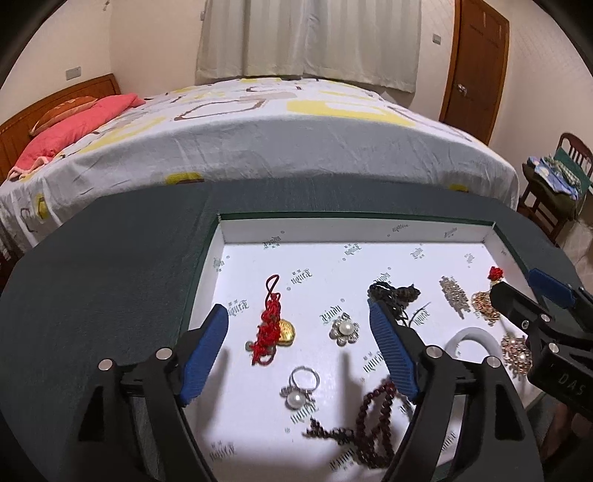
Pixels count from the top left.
Let me know the depth of point [175, 101]. (Unit: meters) No need to be exact. Number only.
Answer: 0.70
Depth comparison between point [278, 267] and point [440, 131]: which is farther?
Answer: point [440, 131]
What's the 3D distance point [327, 360] to point [179, 114]? (Unit: meters) No need to be exact. Number only.
Answer: 0.63
Is point [377, 167] at less than 0.5 m from the camera? Answer yes or no.
Answer: yes
Is point [179, 114] in front of point [327, 360], as seen from the camera? Answer yes or no.
Answer: no
Give me the range from the camera to point [270, 79]. (Unit: meters) No need to be exact. Number only.
Answer: 1.22
